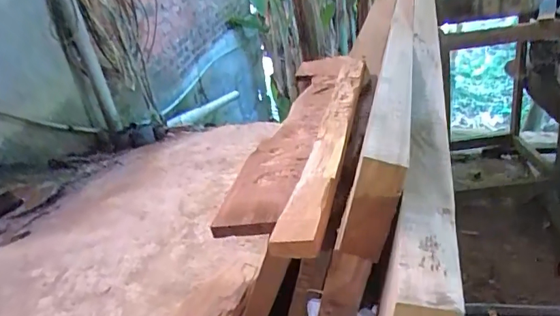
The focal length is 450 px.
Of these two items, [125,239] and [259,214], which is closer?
[259,214]

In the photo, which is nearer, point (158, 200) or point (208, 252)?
point (208, 252)

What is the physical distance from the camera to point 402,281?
0.25 metres

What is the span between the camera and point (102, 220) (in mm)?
1872

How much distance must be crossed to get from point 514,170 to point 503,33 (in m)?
0.70

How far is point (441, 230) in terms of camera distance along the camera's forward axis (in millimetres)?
288

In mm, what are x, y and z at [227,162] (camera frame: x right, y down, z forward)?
(-259, 21, 2322)

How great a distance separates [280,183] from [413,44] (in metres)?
0.32

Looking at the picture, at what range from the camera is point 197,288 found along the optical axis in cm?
137.6

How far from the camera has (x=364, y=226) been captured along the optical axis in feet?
1.14

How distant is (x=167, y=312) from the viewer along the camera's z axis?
133.8 centimetres

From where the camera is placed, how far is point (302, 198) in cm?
44.5

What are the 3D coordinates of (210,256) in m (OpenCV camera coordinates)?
(-0.224, 0.320, 1.495)

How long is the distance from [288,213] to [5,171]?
2376 mm

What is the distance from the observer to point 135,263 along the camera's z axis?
5.141 ft

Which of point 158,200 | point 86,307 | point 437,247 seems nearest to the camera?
point 437,247

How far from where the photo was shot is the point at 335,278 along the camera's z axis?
0.37 m

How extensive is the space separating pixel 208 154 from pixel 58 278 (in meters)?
1.03

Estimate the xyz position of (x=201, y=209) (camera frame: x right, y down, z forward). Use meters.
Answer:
(-0.312, 0.206, 1.853)

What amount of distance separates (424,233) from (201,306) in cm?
112.0

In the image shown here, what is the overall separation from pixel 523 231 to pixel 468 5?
882 millimetres

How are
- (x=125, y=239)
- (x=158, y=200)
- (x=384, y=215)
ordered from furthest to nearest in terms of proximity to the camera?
(x=158, y=200), (x=125, y=239), (x=384, y=215)

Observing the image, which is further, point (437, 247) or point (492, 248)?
point (492, 248)
